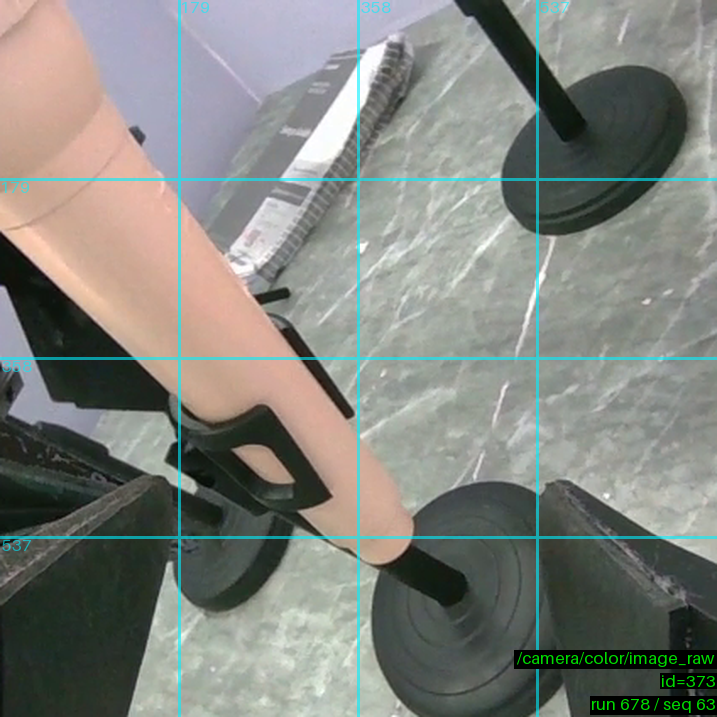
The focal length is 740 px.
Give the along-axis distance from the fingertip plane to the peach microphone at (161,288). 51 mm
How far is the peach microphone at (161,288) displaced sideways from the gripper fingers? 47 mm to the left
